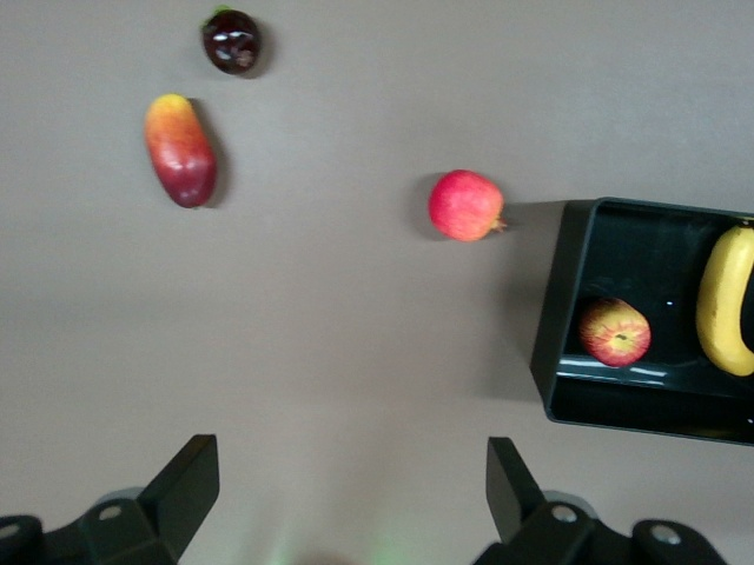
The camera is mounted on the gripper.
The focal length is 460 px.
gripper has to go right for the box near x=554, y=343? Yep
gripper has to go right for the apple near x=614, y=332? Yep
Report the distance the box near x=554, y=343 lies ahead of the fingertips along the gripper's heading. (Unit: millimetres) Approximately 329 mm
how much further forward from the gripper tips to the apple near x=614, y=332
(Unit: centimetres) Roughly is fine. Approximately 34 cm
